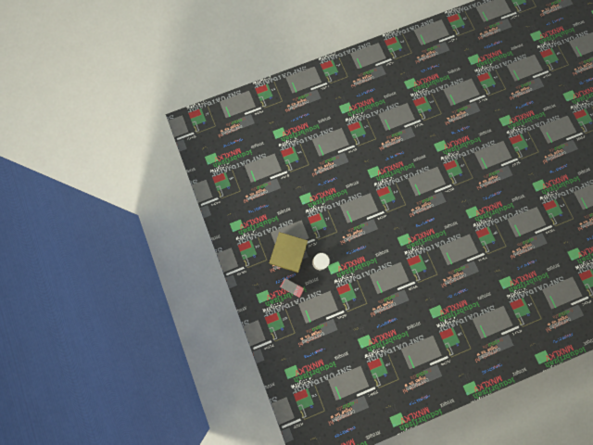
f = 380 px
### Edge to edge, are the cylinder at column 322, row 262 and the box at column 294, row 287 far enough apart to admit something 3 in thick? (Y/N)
N

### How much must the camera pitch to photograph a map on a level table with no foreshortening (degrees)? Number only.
9

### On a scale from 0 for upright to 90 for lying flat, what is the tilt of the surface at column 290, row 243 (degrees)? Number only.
90

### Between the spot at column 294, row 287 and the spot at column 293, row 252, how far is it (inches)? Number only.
3

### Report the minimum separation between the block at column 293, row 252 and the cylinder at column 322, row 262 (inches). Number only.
1

